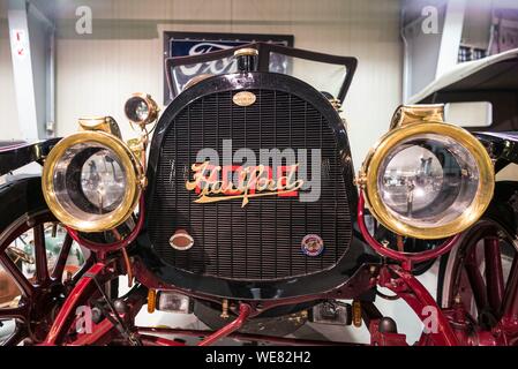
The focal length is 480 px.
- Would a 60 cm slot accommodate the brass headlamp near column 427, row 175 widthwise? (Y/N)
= Y.
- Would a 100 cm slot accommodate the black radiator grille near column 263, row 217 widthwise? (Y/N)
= Y.
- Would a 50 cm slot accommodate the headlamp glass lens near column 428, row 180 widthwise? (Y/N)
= Y.
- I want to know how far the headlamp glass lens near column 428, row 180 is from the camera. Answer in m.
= 1.083
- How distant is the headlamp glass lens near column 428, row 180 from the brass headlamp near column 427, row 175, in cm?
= 1.3
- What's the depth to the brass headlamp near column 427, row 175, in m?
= 1.076
